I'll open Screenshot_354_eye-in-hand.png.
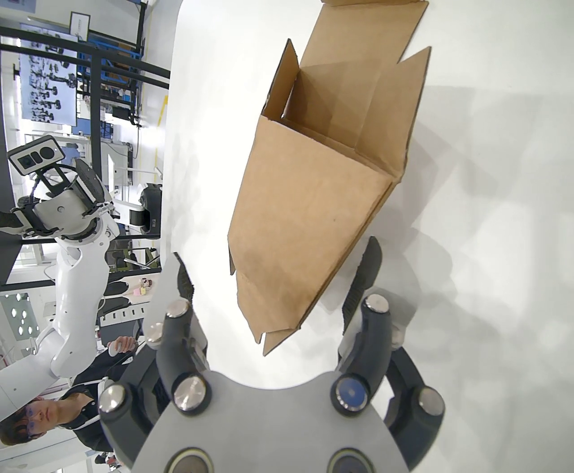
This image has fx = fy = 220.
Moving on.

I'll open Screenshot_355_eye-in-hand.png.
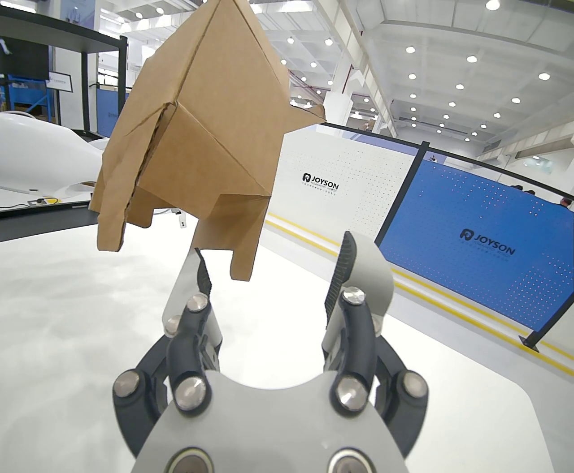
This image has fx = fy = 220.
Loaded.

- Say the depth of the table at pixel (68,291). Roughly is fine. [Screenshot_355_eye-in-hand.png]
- 340 millimetres
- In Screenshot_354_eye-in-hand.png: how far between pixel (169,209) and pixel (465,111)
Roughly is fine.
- 494 millimetres
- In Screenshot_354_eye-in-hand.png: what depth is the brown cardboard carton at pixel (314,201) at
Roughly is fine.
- 92 millimetres
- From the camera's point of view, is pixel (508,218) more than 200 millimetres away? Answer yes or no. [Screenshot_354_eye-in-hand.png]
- no
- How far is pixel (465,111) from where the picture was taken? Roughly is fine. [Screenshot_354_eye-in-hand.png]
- 93 millimetres
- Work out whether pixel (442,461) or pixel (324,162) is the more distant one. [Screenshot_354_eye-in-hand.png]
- pixel (442,461)
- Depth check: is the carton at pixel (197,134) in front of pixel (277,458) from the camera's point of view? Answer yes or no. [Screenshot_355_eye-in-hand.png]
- no
